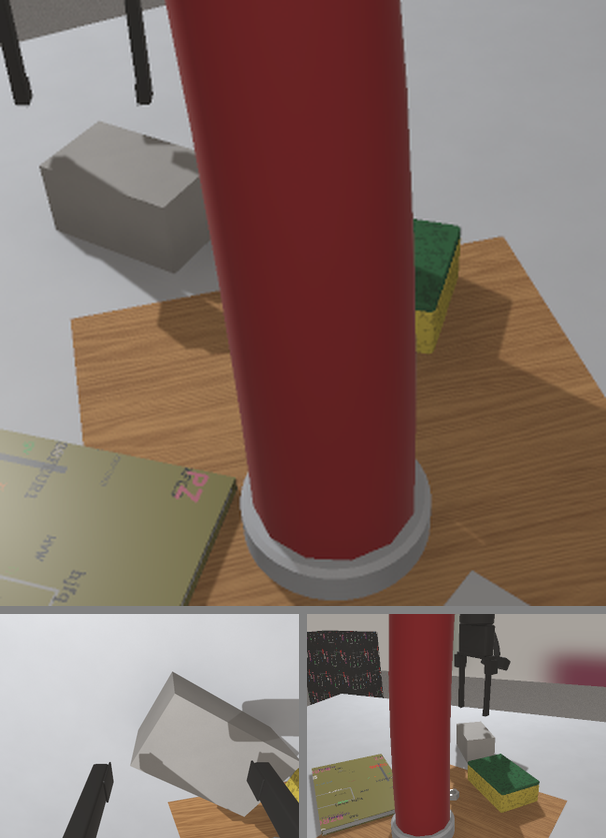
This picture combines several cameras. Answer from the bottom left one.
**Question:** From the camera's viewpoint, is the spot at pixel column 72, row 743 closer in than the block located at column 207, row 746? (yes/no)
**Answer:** No

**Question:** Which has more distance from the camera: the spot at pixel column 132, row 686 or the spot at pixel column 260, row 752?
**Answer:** When the spot at pixel column 260, row 752 and the spot at pixel column 132, row 686 are compared by camera distance, the farther is the spot at pixel column 132, row 686.

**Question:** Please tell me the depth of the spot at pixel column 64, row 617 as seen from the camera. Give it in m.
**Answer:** Looking through the camera, the spot at pixel column 64, row 617 is about 0.157m away.

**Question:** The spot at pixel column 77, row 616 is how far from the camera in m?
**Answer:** Along the camera's viewing axis, the spot at pixel column 77, row 616 is 0.156m out.

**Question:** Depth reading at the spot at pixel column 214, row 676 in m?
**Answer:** The depth of the spot at pixel column 214, row 676 is 0.168m.

